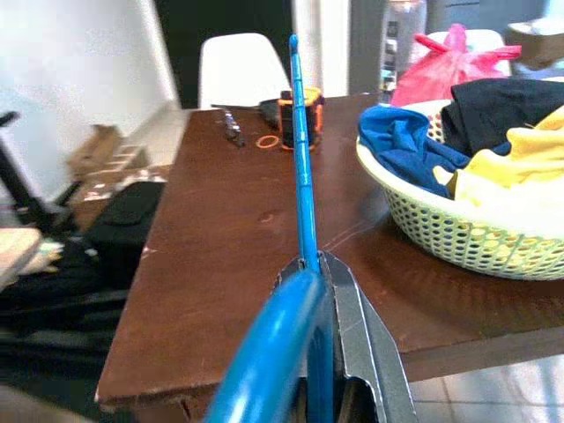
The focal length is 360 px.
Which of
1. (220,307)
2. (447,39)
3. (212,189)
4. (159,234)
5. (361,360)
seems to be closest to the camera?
(361,360)

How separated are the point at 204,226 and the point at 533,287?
32.3 centimetres

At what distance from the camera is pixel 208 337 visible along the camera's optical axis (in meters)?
0.28

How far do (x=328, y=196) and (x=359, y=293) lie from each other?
35.9 centimetres

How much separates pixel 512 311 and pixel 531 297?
0.078ft

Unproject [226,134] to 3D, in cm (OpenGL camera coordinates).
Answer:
(-10.0, 13.3, -62.2)

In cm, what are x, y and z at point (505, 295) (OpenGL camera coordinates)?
(17.8, -6.8, -28.7)

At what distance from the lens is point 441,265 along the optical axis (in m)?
0.32

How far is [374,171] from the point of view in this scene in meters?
0.31

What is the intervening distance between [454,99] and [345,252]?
244 mm

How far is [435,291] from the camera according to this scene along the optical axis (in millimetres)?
301

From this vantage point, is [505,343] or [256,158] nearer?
[505,343]

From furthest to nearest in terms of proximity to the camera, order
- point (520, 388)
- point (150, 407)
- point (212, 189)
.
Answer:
point (520, 388), point (212, 189), point (150, 407)

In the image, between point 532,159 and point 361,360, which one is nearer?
point 361,360

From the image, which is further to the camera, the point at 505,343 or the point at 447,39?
the point at 447,39

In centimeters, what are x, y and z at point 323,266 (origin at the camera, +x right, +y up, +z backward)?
(1.0, -1.5, -9.5)

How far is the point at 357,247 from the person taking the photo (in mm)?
357

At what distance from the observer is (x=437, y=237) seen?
294mm

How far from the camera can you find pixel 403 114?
334 mm

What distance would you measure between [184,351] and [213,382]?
39mm

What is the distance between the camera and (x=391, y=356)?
0.07 m

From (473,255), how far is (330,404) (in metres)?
0.26

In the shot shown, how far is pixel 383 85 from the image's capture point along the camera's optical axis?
0.66 m
